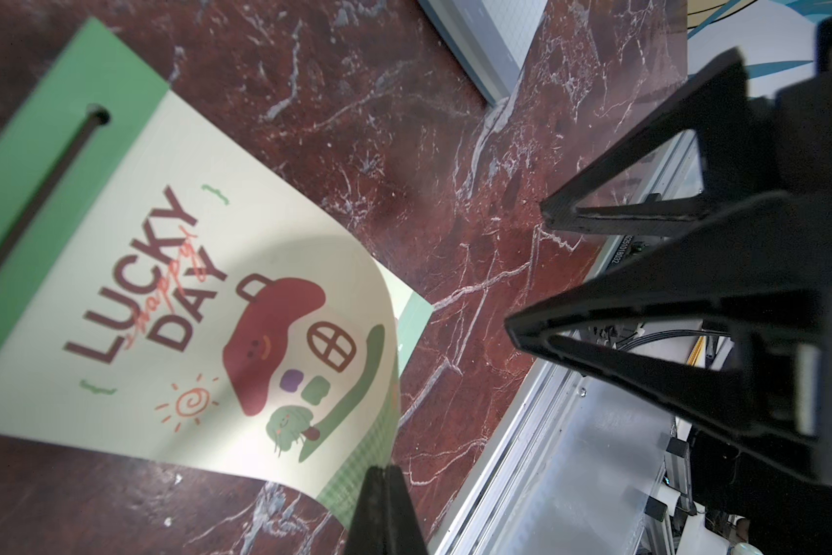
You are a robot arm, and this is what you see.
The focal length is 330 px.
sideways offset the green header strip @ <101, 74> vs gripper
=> Left: 0.077 m.
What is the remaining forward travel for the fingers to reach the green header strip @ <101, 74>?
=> 0.044 m.
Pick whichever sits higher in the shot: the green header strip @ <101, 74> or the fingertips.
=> The green header strip @ <101, 74>.
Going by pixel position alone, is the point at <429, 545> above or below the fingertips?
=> Below.
